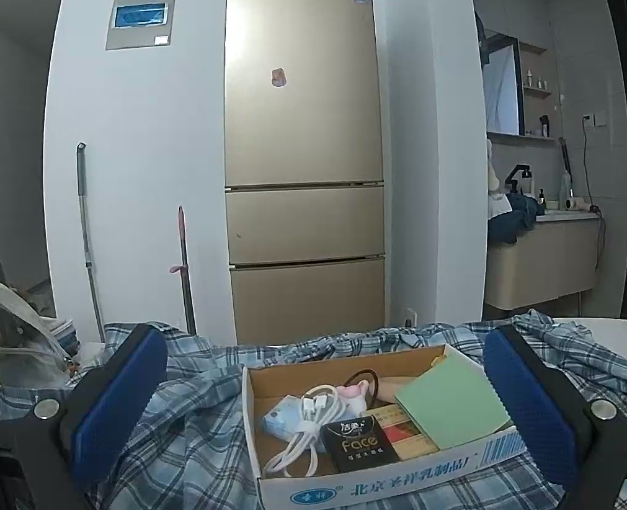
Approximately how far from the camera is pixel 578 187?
6.152 feet

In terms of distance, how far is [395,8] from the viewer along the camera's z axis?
4.966 feet

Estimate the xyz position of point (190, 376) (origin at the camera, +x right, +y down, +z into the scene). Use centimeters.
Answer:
(-14.9, 15.1, 43.4)

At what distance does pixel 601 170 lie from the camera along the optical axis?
1689 mm

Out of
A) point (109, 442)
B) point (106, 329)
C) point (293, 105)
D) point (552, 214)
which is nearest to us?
point (109, 442)

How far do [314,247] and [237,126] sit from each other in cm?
46.0

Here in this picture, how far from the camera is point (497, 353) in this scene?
0.328 ft

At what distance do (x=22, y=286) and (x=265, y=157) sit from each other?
9.621 feet

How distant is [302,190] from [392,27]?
1047 mm

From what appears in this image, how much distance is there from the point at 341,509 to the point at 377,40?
6.320 ft

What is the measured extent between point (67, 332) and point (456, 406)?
0.524 meters

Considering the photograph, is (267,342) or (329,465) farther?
(267,342)

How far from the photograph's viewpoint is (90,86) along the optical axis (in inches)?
56.09

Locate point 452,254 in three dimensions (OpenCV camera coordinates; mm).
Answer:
(544, 3, 1432)

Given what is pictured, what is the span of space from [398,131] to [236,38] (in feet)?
2.929

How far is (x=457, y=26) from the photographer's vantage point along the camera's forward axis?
1.276 meters

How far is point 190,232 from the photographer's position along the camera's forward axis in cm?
163.2

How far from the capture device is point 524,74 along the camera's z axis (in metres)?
1.805

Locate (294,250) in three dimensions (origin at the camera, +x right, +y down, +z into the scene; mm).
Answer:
(-62, -15, 1228)

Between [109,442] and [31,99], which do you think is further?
[31,99]

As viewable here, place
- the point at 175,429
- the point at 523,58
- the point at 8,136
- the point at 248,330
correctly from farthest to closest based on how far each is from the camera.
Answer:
the point at 8,136 > the point at 523,58 > the point at 248,330 > the point at 175,429

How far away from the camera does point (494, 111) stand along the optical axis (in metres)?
1.946

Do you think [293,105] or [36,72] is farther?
[36,72]
